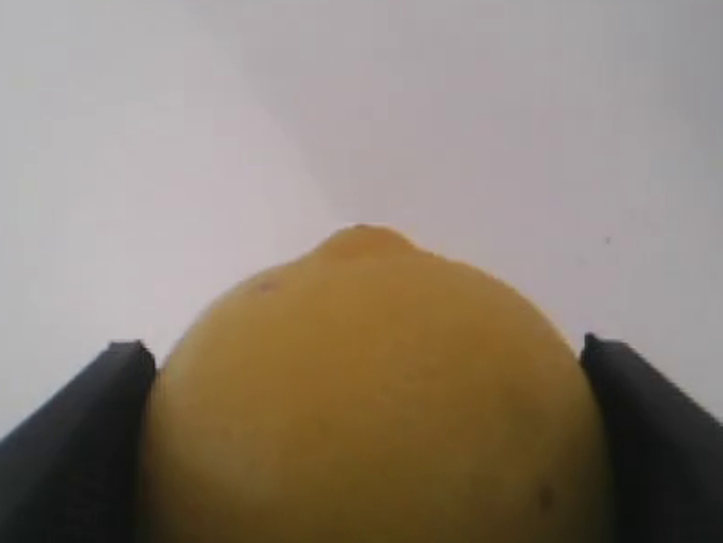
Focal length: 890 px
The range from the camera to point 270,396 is 9.5 cm.
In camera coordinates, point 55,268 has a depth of 20.6 cm.
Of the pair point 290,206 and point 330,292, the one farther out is point 290,206.
